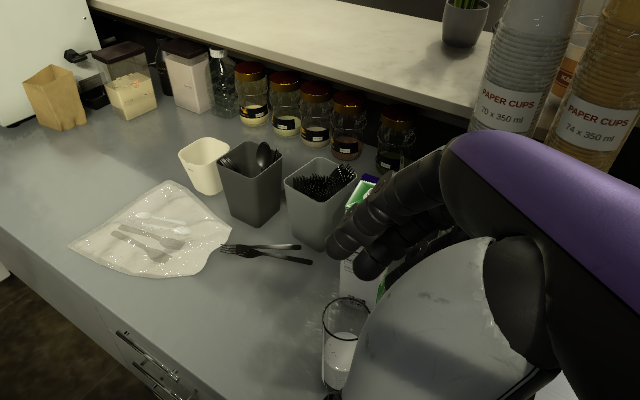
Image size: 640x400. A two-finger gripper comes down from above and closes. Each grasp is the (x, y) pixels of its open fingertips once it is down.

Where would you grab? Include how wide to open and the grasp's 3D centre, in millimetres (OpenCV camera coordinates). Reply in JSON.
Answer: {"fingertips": [[238, 117], [270, 116]], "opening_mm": 89, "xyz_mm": [-181, -229, 1160]}

